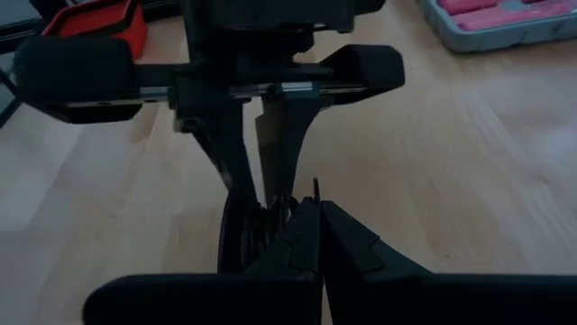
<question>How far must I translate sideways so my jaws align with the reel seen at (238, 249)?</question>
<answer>I'd say 3.7 centimetres left.</answer>
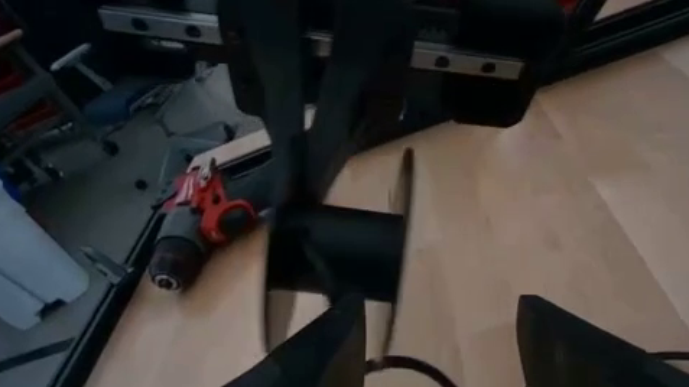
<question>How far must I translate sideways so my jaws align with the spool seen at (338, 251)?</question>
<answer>I'd say 2.9 centimetres left.</answer>
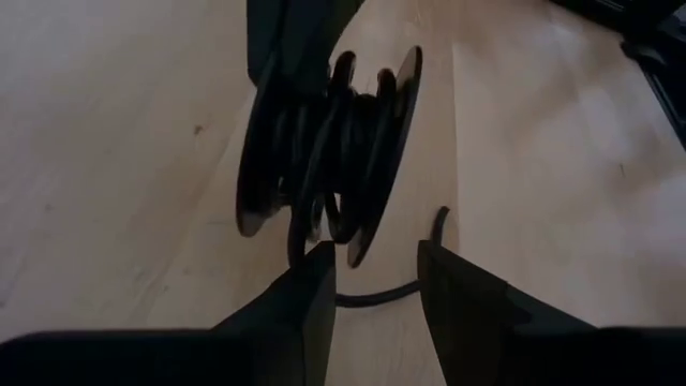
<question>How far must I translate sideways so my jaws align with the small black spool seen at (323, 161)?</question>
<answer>I'd say 1.6 centimetres left.</answer>
